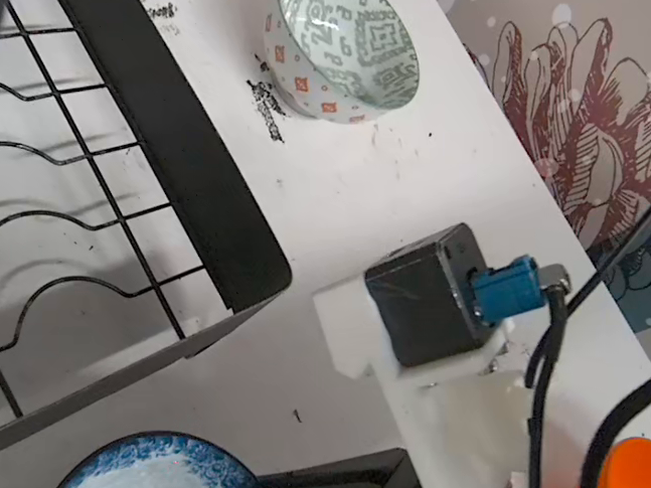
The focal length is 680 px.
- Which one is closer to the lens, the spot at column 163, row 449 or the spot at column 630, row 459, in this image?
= spot at column 163, row 449
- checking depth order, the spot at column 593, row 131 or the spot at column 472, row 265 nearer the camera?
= spot at column 472, row 265
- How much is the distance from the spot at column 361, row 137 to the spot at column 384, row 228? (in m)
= 0.073
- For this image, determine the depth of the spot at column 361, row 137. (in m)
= 0.528
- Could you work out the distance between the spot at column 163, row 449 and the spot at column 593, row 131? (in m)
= 0.579
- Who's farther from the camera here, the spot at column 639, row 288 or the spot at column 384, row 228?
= spot at column 639, row 288
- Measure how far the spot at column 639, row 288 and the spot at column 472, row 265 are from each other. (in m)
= 0.560
